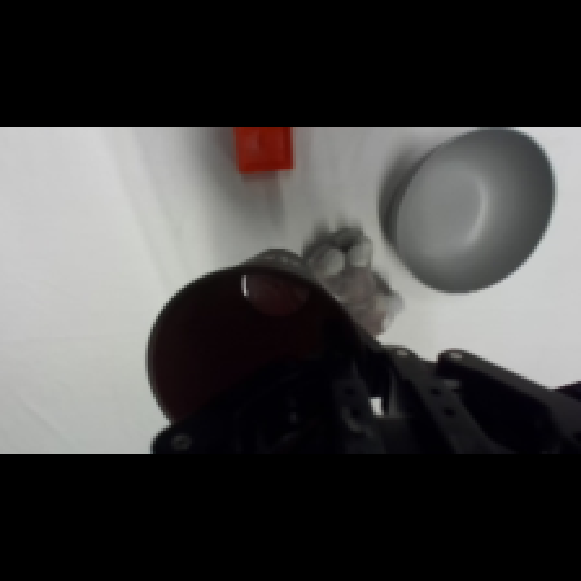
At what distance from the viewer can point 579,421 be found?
0.090 metres

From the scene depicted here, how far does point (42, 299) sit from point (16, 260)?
0.053 m

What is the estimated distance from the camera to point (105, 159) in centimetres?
34.4

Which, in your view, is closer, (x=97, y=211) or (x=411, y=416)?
(x=411, y=416)

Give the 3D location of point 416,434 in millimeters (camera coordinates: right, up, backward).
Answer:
(34, -39, -86)

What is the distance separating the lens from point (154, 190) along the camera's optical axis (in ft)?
1.176

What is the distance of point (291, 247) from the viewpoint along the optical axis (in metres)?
0.394

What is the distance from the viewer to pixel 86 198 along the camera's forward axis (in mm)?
355

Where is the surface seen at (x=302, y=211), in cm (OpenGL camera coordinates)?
(1.4, 9.6, -38.1)

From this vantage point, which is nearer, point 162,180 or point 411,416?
point 411,416

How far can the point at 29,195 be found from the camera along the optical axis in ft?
1.146

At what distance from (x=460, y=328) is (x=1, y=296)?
0.608m

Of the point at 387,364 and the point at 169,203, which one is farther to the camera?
the point at 169,203

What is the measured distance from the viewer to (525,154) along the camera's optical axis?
1.089ft

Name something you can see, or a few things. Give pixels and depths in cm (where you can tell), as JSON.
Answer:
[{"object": "brown cup", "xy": [237, 346]}, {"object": "grey bowl", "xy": [470, 208], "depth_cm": 38.9}]

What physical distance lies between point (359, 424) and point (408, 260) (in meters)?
0.331

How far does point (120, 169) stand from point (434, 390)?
0.381m

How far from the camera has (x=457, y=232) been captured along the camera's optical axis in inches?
15.67
